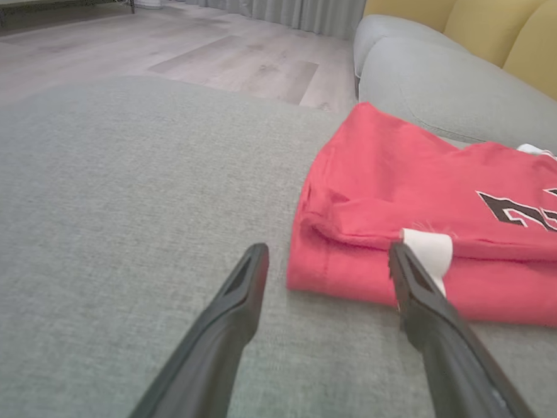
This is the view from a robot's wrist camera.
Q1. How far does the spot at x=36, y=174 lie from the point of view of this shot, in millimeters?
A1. 208 millimeters

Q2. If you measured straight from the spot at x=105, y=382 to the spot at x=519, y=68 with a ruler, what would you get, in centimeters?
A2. 161 centimeters

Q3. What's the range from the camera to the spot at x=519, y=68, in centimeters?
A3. 115 centimeters

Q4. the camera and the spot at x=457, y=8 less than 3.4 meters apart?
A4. yes

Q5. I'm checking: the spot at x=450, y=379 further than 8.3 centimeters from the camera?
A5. no

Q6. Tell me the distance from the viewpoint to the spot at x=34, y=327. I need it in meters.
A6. 0.13 meters

